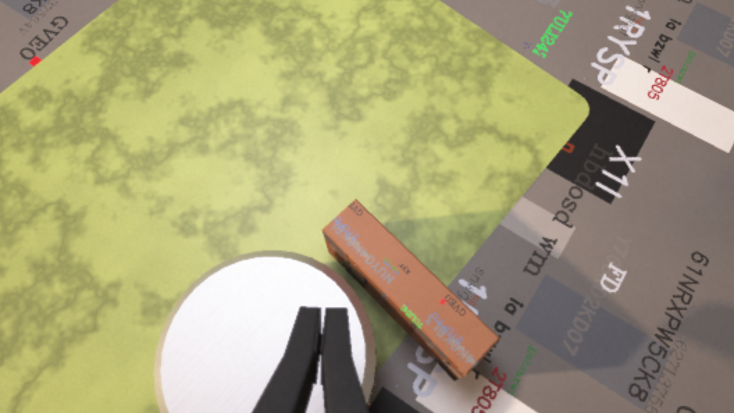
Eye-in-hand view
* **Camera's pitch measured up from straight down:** 19 deg
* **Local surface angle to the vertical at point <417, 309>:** 89 deg
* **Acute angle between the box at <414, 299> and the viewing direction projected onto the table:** 42 deg
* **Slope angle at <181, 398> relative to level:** 0 deg
